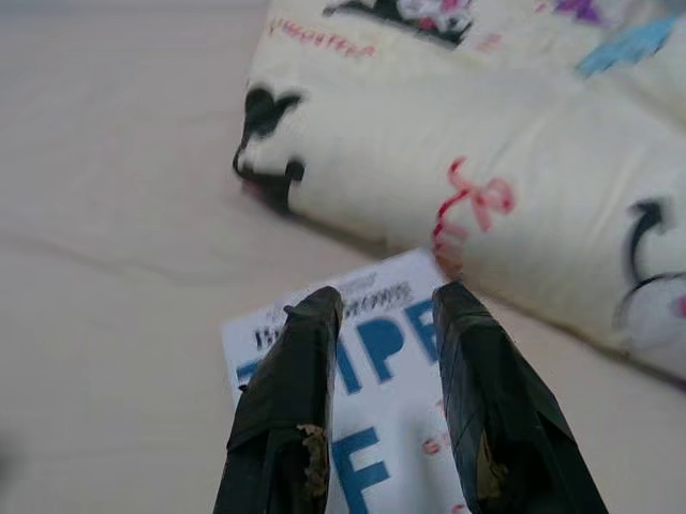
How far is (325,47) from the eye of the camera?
0.531 m

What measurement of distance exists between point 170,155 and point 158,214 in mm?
88

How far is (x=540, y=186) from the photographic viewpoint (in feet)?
0.810

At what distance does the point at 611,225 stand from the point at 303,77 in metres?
0.301

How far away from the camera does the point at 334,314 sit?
0.097m

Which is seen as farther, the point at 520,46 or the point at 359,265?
the point at 520,46

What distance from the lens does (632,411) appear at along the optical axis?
241 mm

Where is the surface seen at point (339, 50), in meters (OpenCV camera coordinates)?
(-0.005, -0.238, 0.524)

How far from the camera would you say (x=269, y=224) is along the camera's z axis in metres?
0.352

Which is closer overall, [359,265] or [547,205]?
[547,205]

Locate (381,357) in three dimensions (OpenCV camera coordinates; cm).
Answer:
(2.1, 5.9, 24.3)

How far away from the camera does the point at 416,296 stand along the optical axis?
0.267m

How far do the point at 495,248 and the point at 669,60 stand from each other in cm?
21.8

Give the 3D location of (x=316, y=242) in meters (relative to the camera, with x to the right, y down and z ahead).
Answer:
(-0.020, -0.006, 0.338)

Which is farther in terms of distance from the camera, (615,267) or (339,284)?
(339,284)

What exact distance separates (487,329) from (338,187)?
0.737ft

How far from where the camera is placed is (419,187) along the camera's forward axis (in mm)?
270

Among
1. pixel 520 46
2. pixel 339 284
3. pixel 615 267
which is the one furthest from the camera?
pixel 520 46

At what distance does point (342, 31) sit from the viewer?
1.842ft

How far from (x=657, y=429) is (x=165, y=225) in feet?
1.157

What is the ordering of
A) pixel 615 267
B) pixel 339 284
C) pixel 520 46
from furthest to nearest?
pixel 520 46
pixel 339 284
pixel 615 267

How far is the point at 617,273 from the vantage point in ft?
0.755

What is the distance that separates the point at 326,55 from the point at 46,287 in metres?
0.380
